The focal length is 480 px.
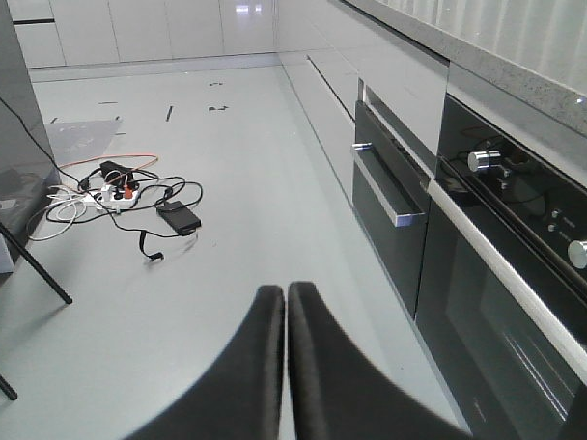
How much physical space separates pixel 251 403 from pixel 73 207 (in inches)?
82.93

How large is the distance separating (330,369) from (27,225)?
203.7 cm

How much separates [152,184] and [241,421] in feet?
7.09

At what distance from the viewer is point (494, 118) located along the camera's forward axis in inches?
28.11

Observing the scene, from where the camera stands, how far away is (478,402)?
934mm

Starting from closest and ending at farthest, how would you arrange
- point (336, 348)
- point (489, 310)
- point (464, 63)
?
point (336, 348)
point (464, 63)
point (489, 310)

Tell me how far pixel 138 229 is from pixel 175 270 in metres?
0.32

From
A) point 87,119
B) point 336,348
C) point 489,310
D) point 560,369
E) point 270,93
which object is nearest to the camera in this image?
point 336,348

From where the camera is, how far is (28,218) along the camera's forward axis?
185.8 centimetres

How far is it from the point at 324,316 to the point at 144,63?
12.498 ft

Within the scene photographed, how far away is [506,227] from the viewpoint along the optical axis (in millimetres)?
729

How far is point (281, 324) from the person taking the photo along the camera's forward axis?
9.7 centimetres

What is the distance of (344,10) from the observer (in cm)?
149.3

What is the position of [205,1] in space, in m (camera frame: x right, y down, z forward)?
(-0.631, -1.562, 3.346)

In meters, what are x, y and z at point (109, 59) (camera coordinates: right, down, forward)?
(-1.359, -1.189, 3.475)

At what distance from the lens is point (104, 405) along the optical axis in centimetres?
119.9

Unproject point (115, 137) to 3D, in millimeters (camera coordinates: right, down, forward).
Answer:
(-984, -456, 2614)

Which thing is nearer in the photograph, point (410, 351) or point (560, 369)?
point (560, 369)

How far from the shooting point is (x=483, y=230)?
77.0cm

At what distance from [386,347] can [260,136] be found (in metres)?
1.53

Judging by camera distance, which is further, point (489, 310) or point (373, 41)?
point (373, 41)

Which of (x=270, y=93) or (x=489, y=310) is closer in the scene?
(x=489, y=310)

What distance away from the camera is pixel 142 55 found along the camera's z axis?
137.91 inches
